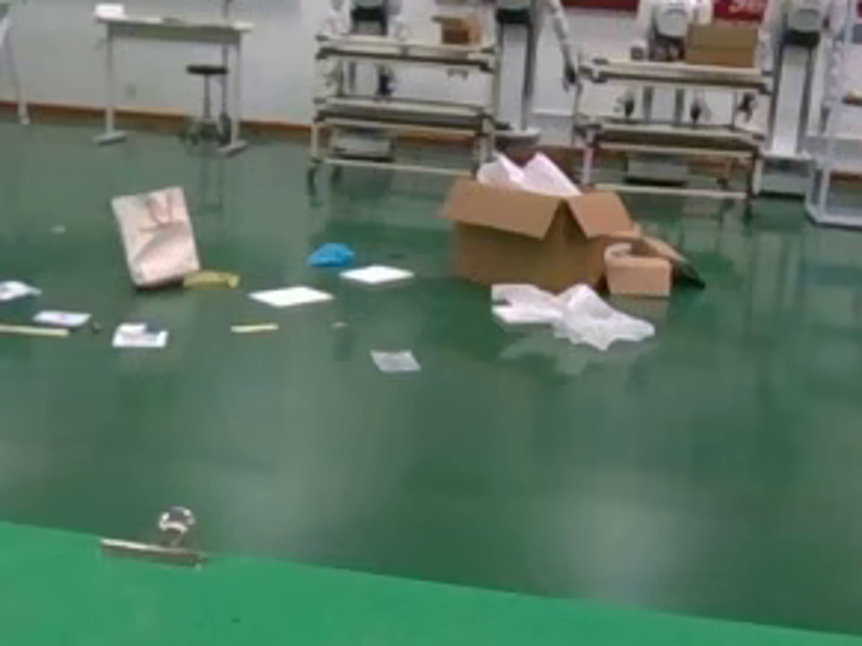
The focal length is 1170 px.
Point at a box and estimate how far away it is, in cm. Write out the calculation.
Location: (516, 238)
Opposite edges: (455, 229), (605, 245)
Size in the image = sqrt((605 - 455)^2 + (245 - 229)^2) = 151 px
Real size ≈ 59.5 cm
Distance = focal length * real size / size in the image = 1170 * 59.5 / 151 = 461.0 cm
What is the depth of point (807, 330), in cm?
422.9
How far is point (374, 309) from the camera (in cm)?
423.4
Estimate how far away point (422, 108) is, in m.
6.724
